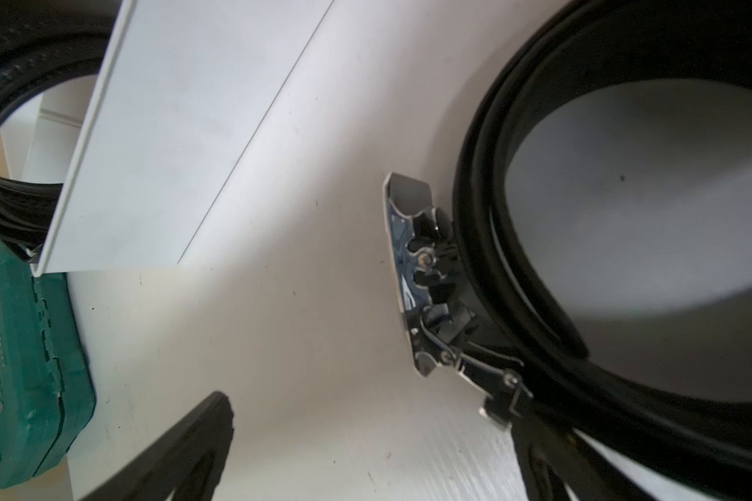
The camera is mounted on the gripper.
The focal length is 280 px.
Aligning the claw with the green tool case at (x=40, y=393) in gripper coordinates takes 33 centimeters left and 16 centimeters down.
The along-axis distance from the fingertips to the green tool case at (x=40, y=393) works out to 13 centimeters.
